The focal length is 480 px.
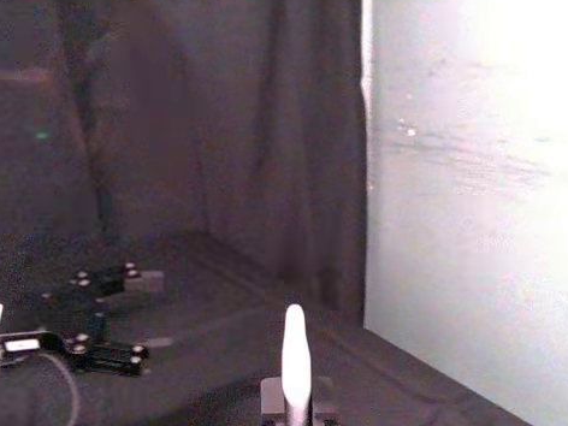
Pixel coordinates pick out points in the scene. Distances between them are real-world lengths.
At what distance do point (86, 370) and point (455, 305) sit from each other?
0.651 meters

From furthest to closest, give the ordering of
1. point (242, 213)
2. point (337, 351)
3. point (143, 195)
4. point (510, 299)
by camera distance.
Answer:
1. point (242, 213)
2. point (143, 195)
3. point (510, 299)
4. point (337, 351)

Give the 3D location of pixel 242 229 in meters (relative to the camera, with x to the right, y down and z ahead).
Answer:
(-0.082, 0.032, 0.928)

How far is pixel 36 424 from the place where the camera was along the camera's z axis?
41.6 centimetres

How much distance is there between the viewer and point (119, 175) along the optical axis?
82.3cm

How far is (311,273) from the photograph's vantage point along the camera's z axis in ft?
3.176

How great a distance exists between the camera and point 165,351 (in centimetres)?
52.6

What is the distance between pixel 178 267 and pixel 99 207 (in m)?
0.198

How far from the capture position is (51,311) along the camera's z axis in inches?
14.55

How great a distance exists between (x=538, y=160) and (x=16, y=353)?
665 millimetres

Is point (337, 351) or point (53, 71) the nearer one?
point (337, 351)

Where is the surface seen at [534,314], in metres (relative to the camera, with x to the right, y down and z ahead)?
(0.373, 0.152, 0.717)

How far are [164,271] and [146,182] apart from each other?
19.6 cm

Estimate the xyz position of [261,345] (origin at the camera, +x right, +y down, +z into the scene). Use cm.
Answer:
(-2.6, 15.1, 53.6)

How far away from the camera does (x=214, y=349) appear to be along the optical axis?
0.530 meters

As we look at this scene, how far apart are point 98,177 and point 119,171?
3.8cm

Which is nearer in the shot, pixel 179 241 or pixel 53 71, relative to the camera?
pixel 53 71

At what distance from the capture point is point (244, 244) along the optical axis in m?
0.940

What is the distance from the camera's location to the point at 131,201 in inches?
33.44

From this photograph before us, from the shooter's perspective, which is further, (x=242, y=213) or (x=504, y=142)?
(x=242, y=213)

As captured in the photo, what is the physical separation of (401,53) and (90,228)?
24.26 inches

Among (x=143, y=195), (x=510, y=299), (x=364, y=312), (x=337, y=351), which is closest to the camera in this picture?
(x=337, y=351)

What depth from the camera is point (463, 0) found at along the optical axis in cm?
70.3
